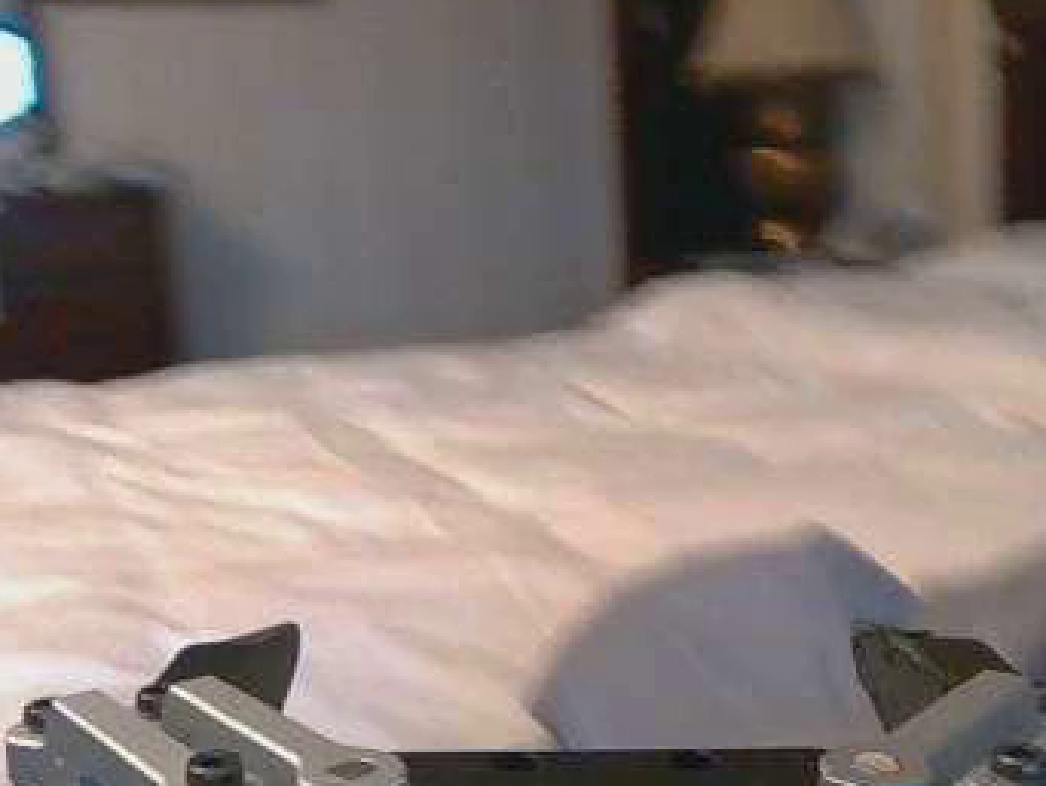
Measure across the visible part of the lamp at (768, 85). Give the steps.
Actual span ≈ 34.0 cm
Edges: (686, 64), (822, 100)
Span in the image = √((822 − 686)² + (100 − 64)²) = 141 px
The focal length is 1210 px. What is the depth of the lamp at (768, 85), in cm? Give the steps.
Distance = focal length × actual span / span in the image = 1210 × 34.0 / 141 = 291.8 cm
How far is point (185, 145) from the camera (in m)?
3.596
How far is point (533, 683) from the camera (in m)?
0.707
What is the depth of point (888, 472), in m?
1.045
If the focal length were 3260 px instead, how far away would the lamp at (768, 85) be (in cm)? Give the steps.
Distance = focal length × actual span / span in the image = 3260 × 34.0 / 141 = 786.1 cm
